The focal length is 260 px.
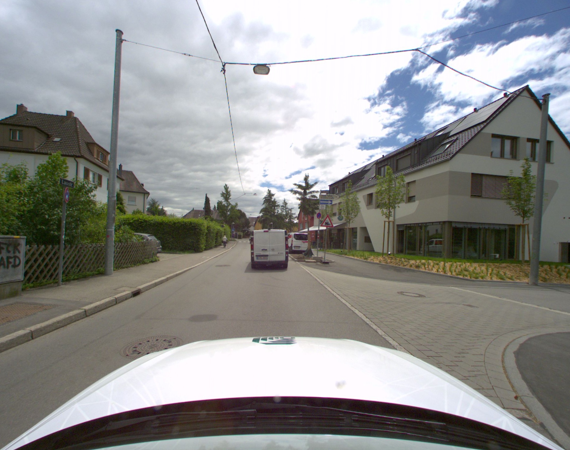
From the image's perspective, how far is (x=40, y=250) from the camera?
6.41m

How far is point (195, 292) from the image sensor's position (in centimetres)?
741

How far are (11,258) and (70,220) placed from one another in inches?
88.5

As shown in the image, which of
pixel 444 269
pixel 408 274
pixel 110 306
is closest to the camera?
pixel 110 306

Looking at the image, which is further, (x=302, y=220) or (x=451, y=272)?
(x=302, y=220)

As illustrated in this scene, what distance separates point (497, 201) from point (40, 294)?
25.6m

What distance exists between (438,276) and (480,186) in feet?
35.2

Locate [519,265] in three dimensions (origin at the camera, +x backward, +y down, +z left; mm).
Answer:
(-15580, 2299, -13162)

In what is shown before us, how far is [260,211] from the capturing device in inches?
2542

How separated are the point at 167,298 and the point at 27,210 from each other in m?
4.04

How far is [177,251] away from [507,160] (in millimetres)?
25658

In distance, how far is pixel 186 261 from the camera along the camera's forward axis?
594 inches

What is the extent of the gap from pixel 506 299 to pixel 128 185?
154ft

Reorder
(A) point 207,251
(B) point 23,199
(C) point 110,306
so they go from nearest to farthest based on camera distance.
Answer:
(C) point 110,306, (B) point 23,199, (A) point 207,251

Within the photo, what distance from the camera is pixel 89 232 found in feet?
31.3

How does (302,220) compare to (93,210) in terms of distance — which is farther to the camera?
(302,220)

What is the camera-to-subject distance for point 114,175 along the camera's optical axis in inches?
354

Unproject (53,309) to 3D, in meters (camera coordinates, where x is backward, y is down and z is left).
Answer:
(-4.86, 1.65, 4.58)

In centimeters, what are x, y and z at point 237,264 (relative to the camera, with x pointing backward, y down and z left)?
(-1474, 222, 278)

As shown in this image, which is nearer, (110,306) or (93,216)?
(110,306)

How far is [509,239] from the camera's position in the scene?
20.4 meters

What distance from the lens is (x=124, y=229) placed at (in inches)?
468

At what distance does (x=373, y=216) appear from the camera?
2812 centimetres
